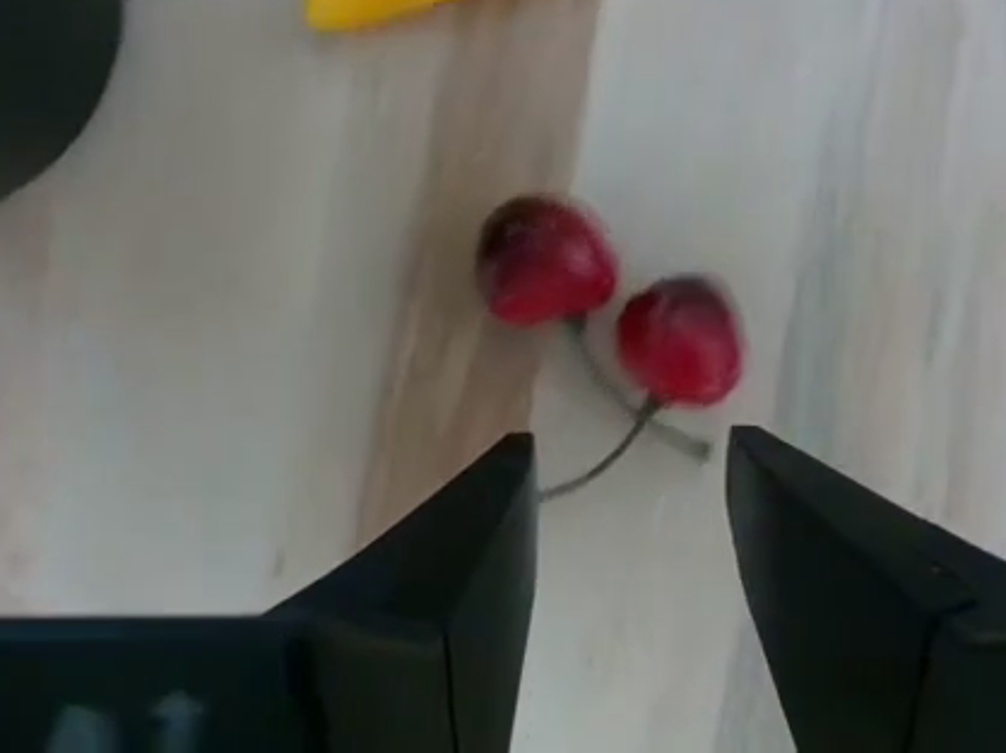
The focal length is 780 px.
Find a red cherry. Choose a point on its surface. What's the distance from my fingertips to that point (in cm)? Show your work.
Where the fingertips would meet: at (629, 464), depth ≈ 11.0 cm
Red cherry: at (545, 263), depth ≈ 12.9 cm
Ahead = object depth − fingertip depth = 12.9 − 11.0 = 1.9 cm
Right of the fingertips ≈ -1.2 cm
Down from the fingertips ≈ -3.0 cm
Total distance = √(ahead² + right² + down²) = √(1.9² + (-1.2)² + (-3.0)²) = 3.7 cm
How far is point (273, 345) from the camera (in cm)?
14.5
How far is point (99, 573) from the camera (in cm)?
14.5
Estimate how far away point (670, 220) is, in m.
0.14
